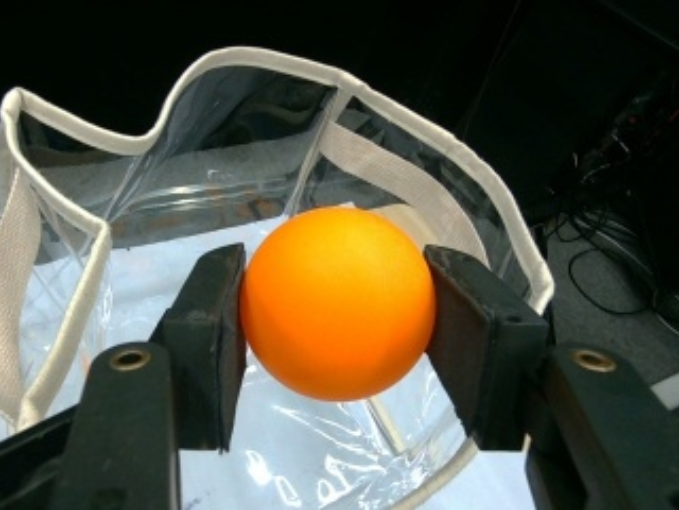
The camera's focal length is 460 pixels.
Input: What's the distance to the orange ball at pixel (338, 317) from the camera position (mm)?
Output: 72 mm.
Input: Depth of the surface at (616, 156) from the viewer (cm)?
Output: 167.5 cm.
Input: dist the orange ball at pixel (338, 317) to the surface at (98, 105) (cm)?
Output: 122.3 cm.
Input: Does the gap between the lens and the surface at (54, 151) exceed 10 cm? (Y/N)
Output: Y.
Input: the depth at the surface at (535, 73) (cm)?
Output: 128.2 cm.
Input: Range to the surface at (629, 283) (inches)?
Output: 63.3 in.
